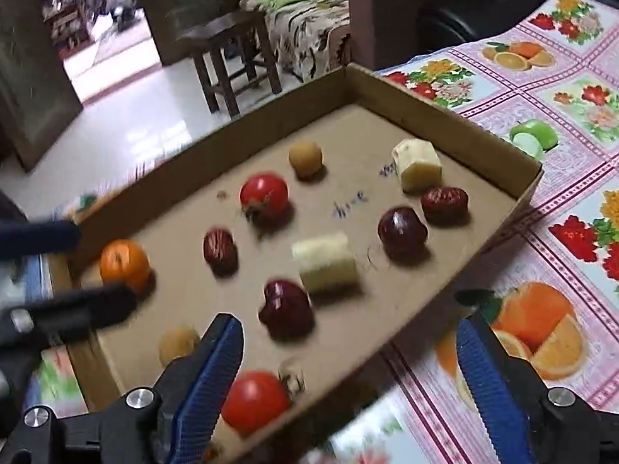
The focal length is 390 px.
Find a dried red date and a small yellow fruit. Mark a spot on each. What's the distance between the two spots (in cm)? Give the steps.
Dried red date: pixel (444, 204), depth ≈ 24.6 cm
Small yellow fruit: pixel (304, 153), depth ≈ 28.1 cm
Gap across the image ≈ 10.2 cm
Depth gap = 28.1 - 24.6 = 3.5 cm
Distance = sqrt(gap across the image^2 + depth gap^2) = sqrt(10.2^2 + 3.5^2) = 10.8 cm
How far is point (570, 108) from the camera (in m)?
0.325
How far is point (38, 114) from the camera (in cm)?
198.0
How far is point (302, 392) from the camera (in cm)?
17.9
